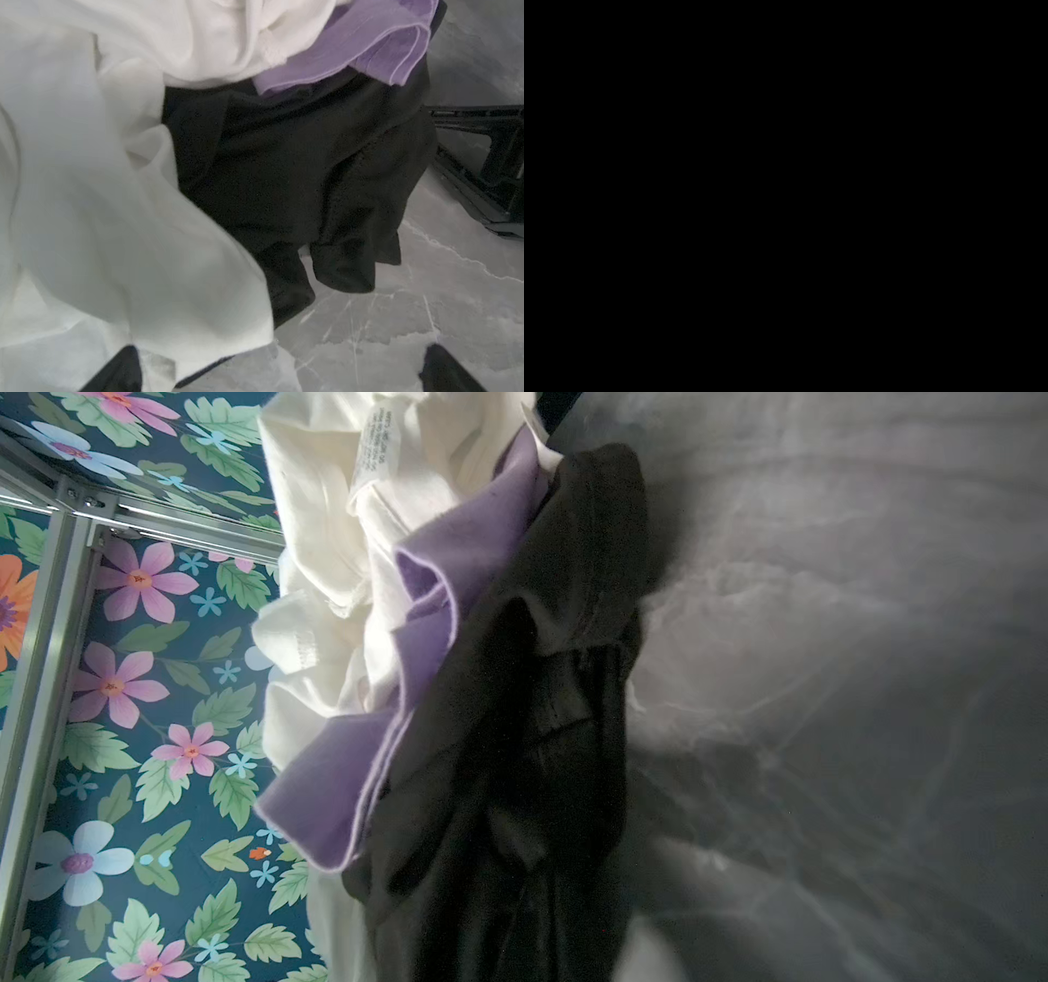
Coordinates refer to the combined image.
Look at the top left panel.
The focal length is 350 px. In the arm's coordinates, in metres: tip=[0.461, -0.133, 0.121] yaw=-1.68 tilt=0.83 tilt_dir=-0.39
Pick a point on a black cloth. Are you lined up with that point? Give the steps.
Black cloth: pixel (292, 164)
Going straight down, the gripper lands at: (246, 344)
Gap right in the picture ≈ 0.016 m
Gap up in the picture ≈ 0.067 m
Picture right, in the arm's axes = (cos(yaw), sin(yaw)) = (cos(-1.68), sin(-1.68)) = (-0.109, -0.994)
Picture up, in the arm's axes = (-sin(yaw), cos(yaw)) = (0.994, -0.109)
Move = gap right * picture right + gap up * picture up = 0.016 * (-0.109, -0.994) + 0.067 * (0.994, -0.109) = (0.065, -0.023) m
Goal = tip + move = (0.461, -0.133) + (0.065, -0.023) = (0.526, -0.156) m
Length of the move = sqrt(0.065^2 + (-0.023)^2) = 0.069 m
Lined up (within 0.02 m)? 0.069 >= 0.02, so no
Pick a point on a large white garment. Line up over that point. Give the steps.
Large white garment: pixel (20, 66)
Going straight down, the gripper lands at: (246, 344)
Gap right in the picture ≈ -0.083 m
Gap up in the picture ≈ 0.083 m
Picture right, in the arm's axes = (cos(yaw), sin(yaw)) = (cos(-1.68), sin(-1.68)) = (-0.109, -0.994)
Picture up, in the arm's axes = (-sin(yaw), cos(yaw)) = (0.994, -0.109)
Move = gap right * picture right + gap up * picture up = -0.083 * (-0.109, -0.994) + 0.083 * (0.994, -0.109) = (0.092, 0.073) m
Goal = tip + move = (0.461, -0.133) + (0.092, 0.073) = (0.553, -0.060) m
Length of the move = sqrt(0.092^2 + 0.073^2) = 0.117 m
Lined up before moving (within 0.02 m)? 0.117 >= 0.02, so no
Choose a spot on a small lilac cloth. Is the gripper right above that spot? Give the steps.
Small lilac cloth: pixel (380, 33)
Going straight down, the gripper lands at: (246, 344)
Gap right in the picture ≈ 0.045 m
Gap up in the picture ≈ 0.115 m
Picture right, in the arm's axes = (cos(yaw), sin(yaw)) = (cos(-1.68), sin(-1.68)) = (-0.109, -0.994)
Picture up, in the arm's axes = (-sin(yaw), cos(yaw)) = (0.994, -0.109)
Move = gap right * picture right + gap up * picture up = 0.045 * (-0.109, -0.994) + 0.115 * (0.994, -0.109) = (0.109, -0.057) m
Goal = tip + move = (0.461, -0.133) + (0.109, -0.057) = (0.570, -0.190) m
Length of the move = sqrt(0.109^2 + (-0.057)^2) = 0.123 m
Lined up (within 0.02 m)? 0.123 >= 0.02, so no
